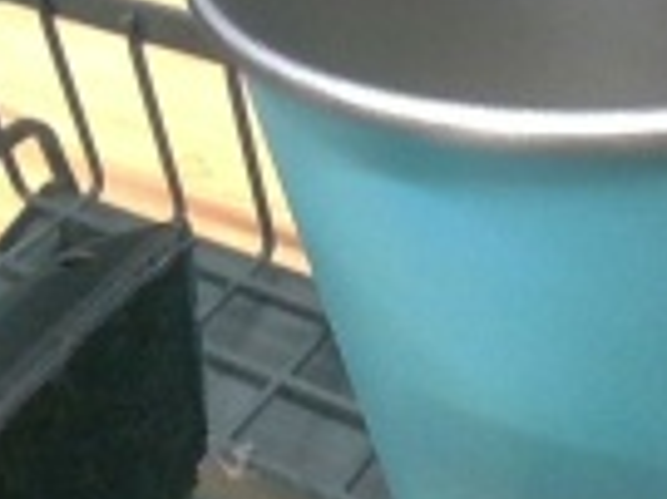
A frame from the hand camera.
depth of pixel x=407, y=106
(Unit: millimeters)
86 mm
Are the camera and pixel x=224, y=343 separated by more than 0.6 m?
no
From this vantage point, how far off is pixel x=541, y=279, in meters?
0.094 m
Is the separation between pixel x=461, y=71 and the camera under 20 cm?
yes
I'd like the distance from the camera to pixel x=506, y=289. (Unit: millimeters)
97 mm
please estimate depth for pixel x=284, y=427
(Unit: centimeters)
22.9 cm
